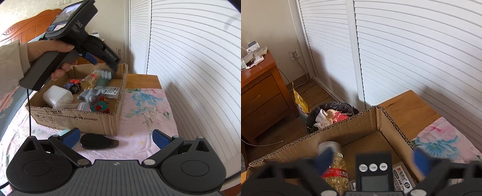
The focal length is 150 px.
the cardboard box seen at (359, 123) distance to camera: 242 mm
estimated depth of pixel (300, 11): 984 mm
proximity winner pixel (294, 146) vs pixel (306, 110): pixel (294, 146)
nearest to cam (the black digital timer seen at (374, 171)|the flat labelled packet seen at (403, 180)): the black digital timer
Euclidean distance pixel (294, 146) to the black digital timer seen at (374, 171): 142 mm
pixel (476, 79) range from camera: 275 mm
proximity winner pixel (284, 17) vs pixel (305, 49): pixel (284, 17)
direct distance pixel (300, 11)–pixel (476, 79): 1206 mm
